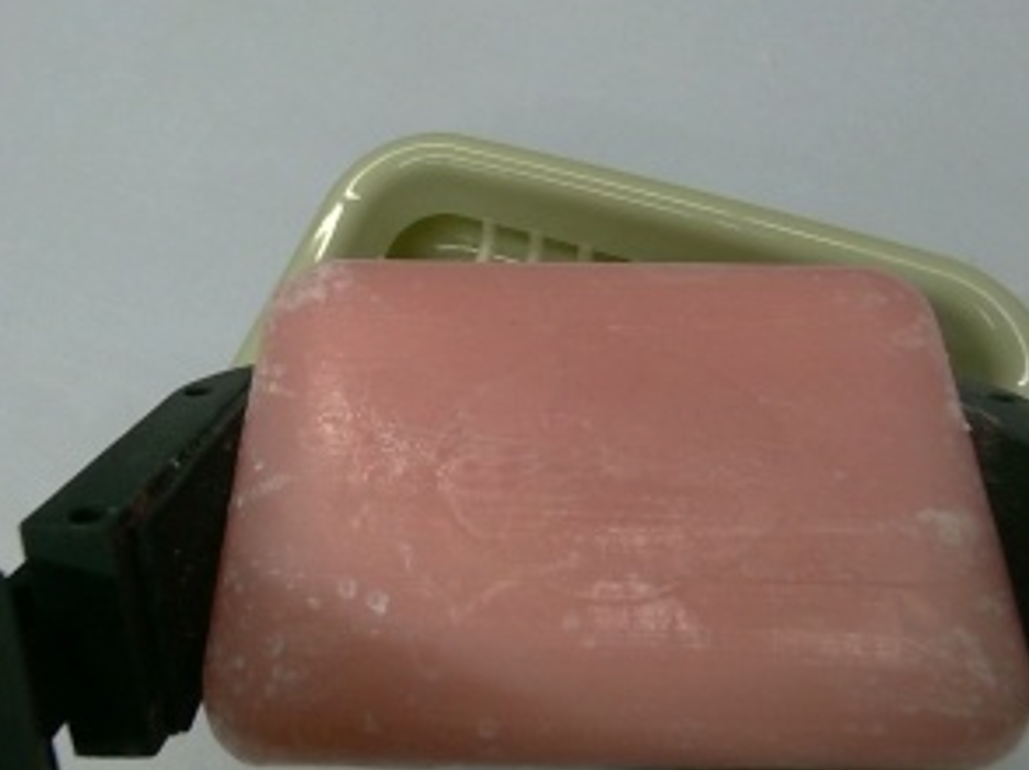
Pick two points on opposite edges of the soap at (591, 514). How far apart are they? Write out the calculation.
Physical span ≈ 7.1 cm
Opposite edges: (231, 510), (987, 520)
Span in the image = √((987 - 231)² + (520 - 510)²) = 756 px
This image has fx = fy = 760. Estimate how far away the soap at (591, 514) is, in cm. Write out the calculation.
Depth = focal length · physical span / span in the image = 760 · 7.1 / 756 = 7.1 cm
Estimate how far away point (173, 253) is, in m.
0.18
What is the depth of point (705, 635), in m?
0.06
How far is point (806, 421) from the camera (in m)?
0.07
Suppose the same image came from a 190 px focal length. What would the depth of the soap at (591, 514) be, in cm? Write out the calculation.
Depth = focal length · physical span / span in the image = 190 · 7.1 / 756 = 1.8 cm
